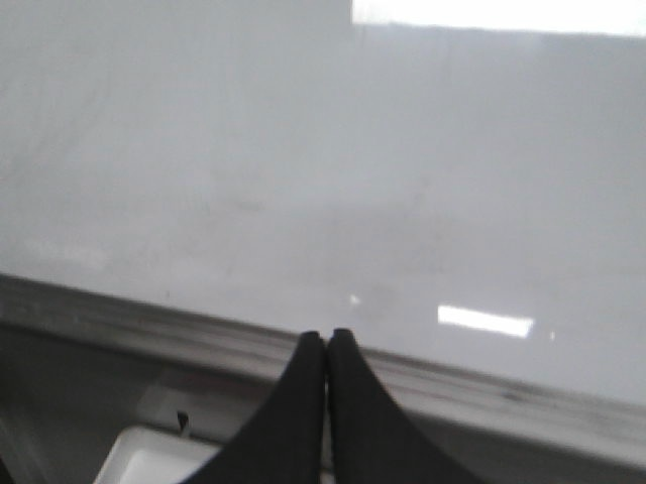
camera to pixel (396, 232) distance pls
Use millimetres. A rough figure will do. 186
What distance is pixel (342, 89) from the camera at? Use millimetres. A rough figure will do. 193
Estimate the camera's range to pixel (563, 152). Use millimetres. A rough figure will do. 178
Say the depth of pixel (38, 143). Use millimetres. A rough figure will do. 213
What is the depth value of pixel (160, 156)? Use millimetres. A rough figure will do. 204
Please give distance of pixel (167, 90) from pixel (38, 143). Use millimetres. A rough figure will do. 61
